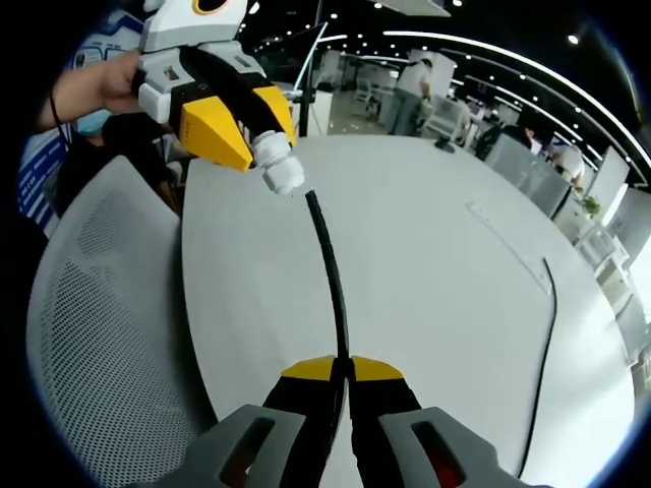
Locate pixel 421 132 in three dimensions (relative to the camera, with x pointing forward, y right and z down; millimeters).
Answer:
(2928, 1417, -1976)

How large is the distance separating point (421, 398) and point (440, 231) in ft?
0.934

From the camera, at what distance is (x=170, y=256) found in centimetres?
24.9

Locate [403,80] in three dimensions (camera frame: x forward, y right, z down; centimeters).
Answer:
(243.4, 106.3, -269.1)

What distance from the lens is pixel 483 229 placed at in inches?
15.43

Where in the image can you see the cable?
(331, 264)

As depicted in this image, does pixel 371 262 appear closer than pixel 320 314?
No

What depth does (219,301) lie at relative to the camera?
0.705 feet

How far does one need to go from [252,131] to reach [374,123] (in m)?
4.409

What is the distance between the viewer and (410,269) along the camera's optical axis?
0.931 feet

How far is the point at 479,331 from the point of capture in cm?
22.5

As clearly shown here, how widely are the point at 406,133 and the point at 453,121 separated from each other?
1.021m

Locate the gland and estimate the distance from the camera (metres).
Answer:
[280, 168], 0.094 metres

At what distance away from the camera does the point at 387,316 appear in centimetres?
23.2

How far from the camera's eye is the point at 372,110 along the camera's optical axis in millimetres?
3820

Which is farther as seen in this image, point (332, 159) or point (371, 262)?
point (332, 159)

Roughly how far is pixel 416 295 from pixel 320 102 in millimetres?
1986

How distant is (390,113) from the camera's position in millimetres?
3032

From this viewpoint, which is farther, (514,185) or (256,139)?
(514,185)
